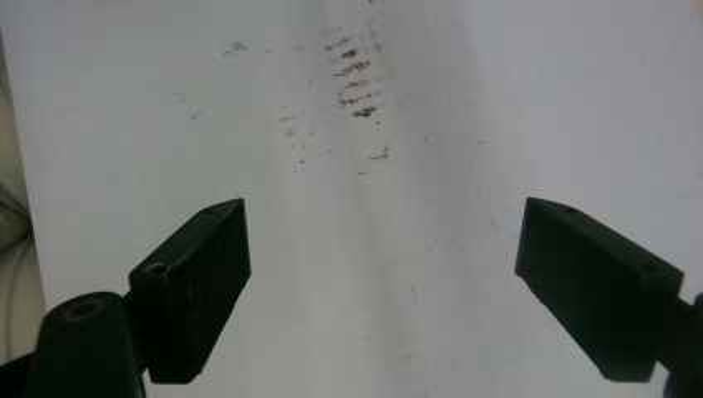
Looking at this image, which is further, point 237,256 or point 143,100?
point 143,100

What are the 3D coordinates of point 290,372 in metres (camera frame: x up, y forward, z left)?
(-0.113, 0.234, 0.039)

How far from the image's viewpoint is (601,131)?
0.257 metres

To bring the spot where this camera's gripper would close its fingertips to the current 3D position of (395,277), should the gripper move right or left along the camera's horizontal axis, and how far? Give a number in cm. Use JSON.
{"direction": "right", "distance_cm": 2.1}

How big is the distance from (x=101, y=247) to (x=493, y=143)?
0.278 m

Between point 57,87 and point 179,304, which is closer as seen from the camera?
point 179,304

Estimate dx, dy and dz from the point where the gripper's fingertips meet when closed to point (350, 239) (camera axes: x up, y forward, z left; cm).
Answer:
(-2.1, 13.2, 0.9)

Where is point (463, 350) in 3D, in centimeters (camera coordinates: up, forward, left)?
(-10.1, 23.8, -7.4)

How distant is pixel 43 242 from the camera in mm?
241

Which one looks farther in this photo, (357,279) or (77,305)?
(357,279)

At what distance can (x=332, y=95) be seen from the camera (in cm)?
25.6

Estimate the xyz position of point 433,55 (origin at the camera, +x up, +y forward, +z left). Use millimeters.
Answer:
(104, 261, -60)

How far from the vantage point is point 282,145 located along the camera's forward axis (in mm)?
251

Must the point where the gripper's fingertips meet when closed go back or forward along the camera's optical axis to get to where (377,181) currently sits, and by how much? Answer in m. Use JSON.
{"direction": "forward", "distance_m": 0.137}

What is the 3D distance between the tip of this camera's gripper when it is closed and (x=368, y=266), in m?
0.136

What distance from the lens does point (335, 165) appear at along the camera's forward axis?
250 millimetres

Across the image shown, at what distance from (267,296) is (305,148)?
103mm

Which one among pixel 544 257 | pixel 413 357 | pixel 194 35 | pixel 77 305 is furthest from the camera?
pixel 194 35

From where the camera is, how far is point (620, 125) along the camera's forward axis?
0.258 metres

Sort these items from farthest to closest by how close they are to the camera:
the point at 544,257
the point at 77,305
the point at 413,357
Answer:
the point at 413,357
the point at 544,257
the point at 77,305

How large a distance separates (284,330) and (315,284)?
0.036 meters

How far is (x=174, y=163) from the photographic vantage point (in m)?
0.249

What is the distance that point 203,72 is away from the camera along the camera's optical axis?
10.10 inches

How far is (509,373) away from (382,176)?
156 millimetres

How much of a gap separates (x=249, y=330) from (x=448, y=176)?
0.170 meters

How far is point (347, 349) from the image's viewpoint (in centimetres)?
23.6

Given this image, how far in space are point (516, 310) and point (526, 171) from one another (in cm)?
9.6
